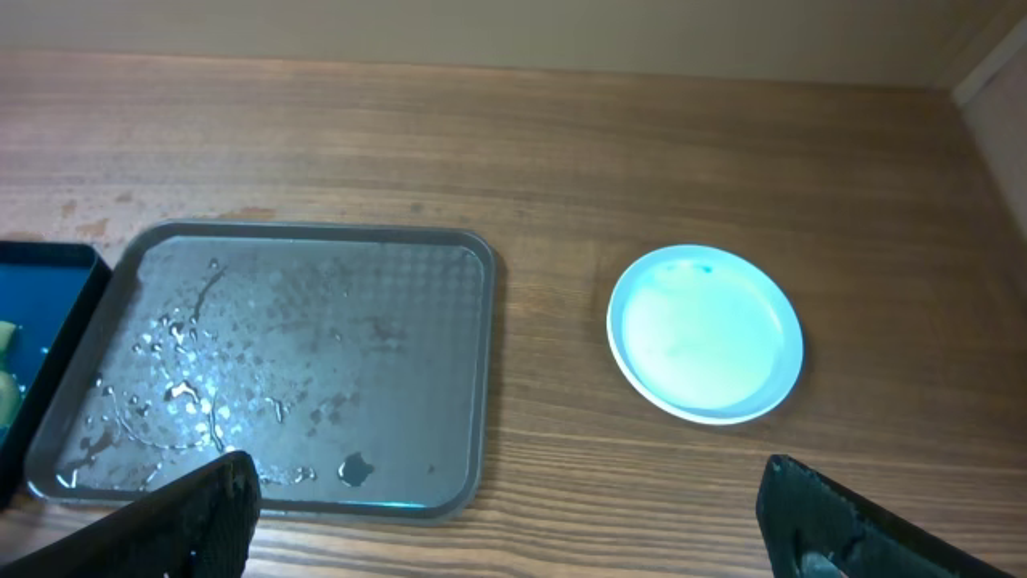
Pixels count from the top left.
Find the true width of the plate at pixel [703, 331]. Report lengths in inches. 7.5 in
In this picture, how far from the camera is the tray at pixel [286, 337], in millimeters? 526 mm
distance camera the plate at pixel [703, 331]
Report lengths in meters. 0.526 m
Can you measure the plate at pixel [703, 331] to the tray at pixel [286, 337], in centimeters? 42.2 cm
